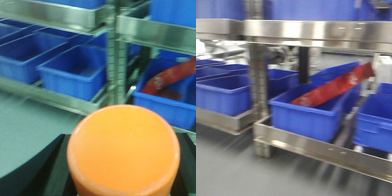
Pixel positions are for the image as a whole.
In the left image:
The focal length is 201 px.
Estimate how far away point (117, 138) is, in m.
0.087
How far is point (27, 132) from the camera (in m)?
1.176
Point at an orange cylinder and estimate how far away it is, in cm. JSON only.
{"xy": [123, 147], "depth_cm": 8.4}
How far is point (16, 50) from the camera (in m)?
1.391
